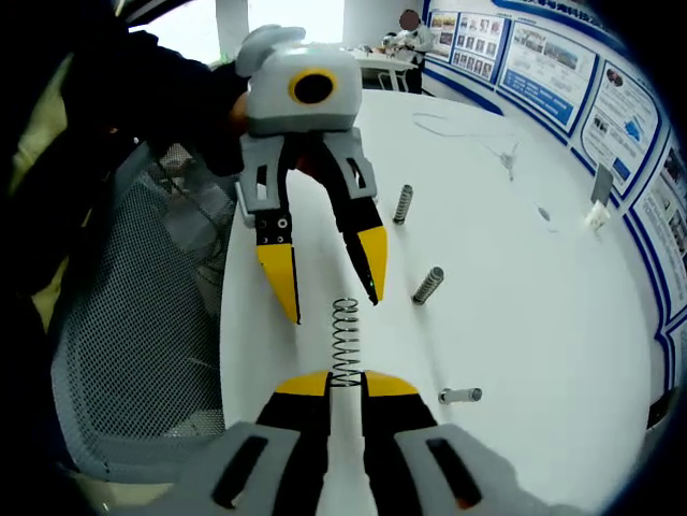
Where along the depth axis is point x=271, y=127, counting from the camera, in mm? 125
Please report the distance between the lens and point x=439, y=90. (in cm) 259.6
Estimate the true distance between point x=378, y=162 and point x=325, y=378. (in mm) 367
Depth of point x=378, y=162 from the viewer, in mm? 371
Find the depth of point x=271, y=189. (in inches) 5.1
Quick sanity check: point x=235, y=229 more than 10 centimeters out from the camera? Yes.
